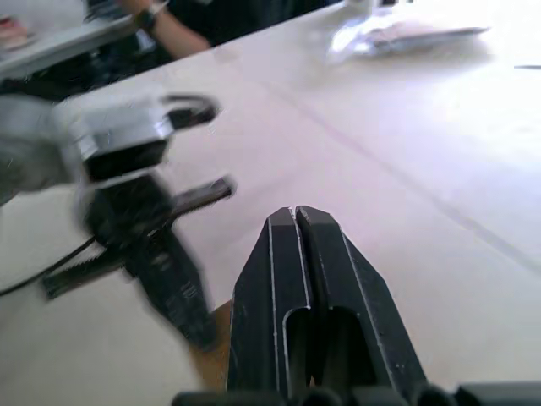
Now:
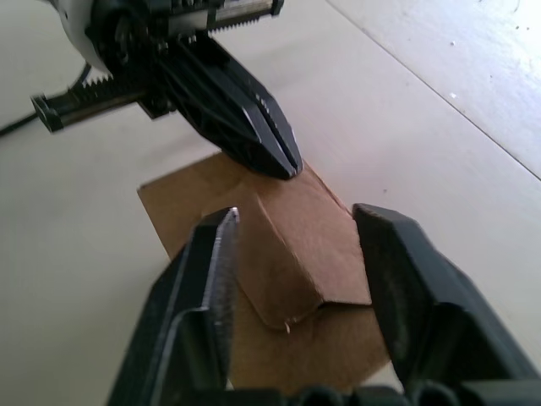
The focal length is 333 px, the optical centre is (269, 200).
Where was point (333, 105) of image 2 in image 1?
[336, 220]
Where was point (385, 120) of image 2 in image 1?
[383, 228]
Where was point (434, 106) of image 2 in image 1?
[426, 209]
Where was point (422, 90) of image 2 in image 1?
[413, 196]
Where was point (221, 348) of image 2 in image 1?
on the gripper
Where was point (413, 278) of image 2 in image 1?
on the gripper
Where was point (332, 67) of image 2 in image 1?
[333, 185]
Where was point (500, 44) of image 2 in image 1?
[479, 143]
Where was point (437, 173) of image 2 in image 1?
[435, 274]
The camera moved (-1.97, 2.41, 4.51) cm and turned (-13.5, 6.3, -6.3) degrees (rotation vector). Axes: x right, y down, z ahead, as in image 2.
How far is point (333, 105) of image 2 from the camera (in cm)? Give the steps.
Match in image 1: (336, 220)
Lens distortion: small
With the camera's turn undone = (336, 220) rotated by (13.5, -6.3, 6.3) degrees = (301, 147)
Parallax in y = 147 - 105 = 42 px
Pixels from centre = 147 - 200 = -53 px
Depth = (focal length * move down - pixels from centre * move ahead) / parallax = (333 * 2.41 - (-53) * 4.51) / 42 = (802.53 - (-239.03)) / 42 = 1041.56 / 42 = 24.8 cm
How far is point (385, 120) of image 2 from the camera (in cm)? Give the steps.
Match in image 1: (383, 228)
Lens distortion: small
With the camera's turn undone = (383, 228) rotated by (13.5, -6.3, 6.3) degrees = (344, 160)
Parallax in x = 344 - 385 = -41 px
Pixels from centre = 344 - 269 = 75 px
Depth = (focal length * move right - pixels from centre * move ahead) / parallax = (333 * (-1.97) - 75 * 4.51) / (-41) = (-656.01 - 338.25) / (-41) = -994.26 / (-41) = 24.3 cm
